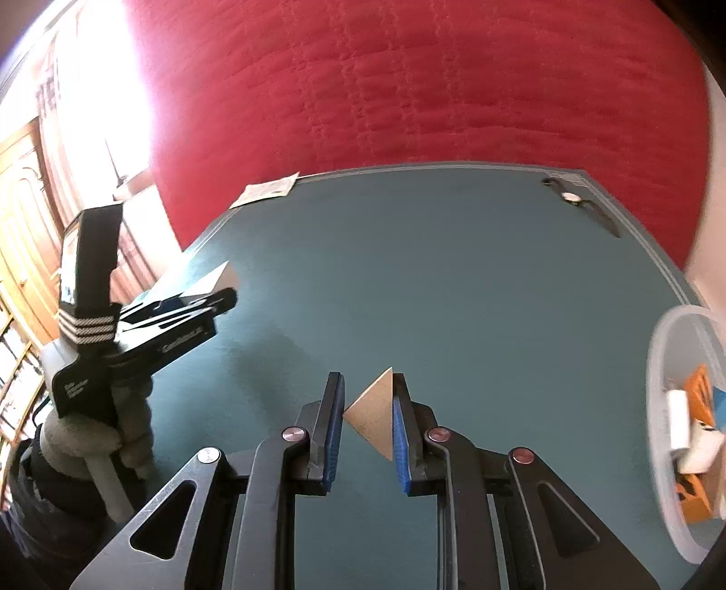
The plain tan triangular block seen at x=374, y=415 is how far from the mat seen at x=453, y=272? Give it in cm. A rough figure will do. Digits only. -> 18
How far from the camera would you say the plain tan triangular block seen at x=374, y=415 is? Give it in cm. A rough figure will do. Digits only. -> 11
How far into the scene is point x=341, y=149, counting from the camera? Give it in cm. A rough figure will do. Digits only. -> 54
